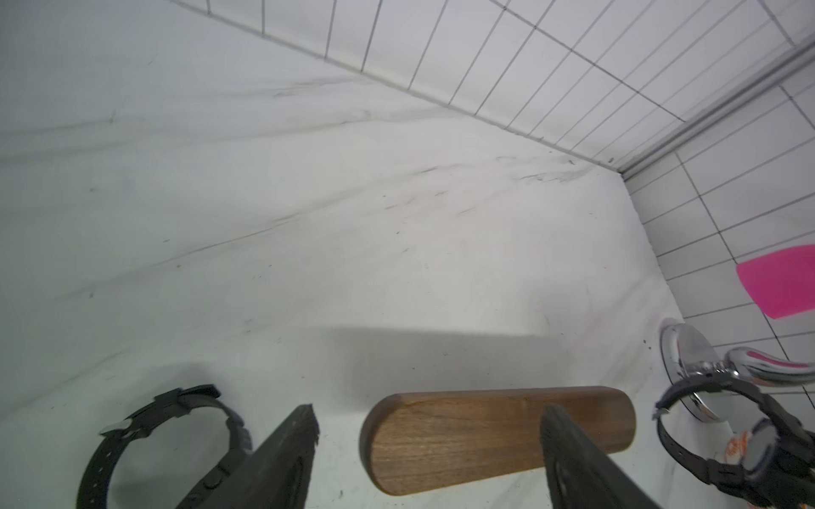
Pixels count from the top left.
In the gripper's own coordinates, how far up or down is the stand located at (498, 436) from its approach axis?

Down by 10.1 centimeters.

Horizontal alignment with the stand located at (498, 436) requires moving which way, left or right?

Right.

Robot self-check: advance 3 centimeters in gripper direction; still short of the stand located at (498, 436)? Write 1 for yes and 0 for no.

1

